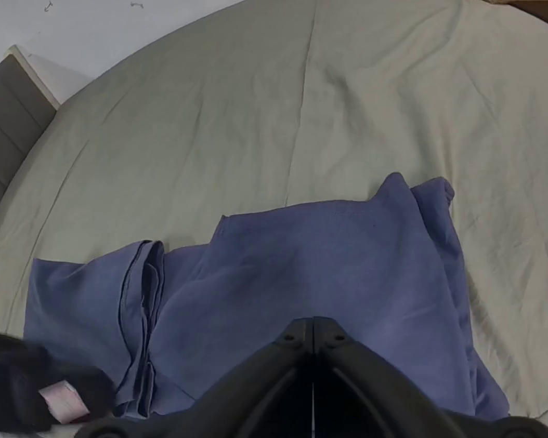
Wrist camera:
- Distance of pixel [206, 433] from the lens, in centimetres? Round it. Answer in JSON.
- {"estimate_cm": 5}
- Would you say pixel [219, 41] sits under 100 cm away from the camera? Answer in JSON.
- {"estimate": true}
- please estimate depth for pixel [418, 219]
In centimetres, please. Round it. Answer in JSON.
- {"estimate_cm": 19}
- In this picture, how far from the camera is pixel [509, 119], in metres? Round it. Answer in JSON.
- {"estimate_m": 0.22}
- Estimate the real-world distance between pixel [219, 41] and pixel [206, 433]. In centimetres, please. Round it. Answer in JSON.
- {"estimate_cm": 74}
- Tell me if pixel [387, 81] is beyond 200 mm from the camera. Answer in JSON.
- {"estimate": true}
